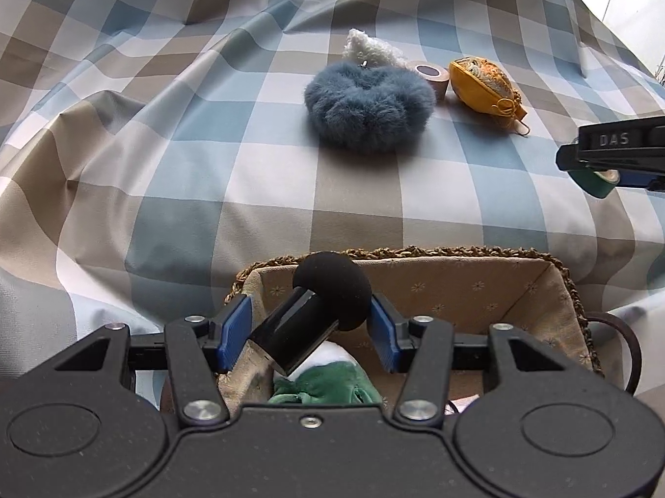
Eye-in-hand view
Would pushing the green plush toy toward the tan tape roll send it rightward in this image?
yes
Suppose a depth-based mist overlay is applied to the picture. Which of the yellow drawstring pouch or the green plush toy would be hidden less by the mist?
the green plush toy
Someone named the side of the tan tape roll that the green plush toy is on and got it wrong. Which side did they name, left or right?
right
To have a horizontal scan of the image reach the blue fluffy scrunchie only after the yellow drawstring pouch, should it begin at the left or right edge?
right
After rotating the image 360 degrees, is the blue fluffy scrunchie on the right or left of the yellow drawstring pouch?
left
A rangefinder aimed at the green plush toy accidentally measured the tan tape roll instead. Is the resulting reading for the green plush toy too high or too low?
too high
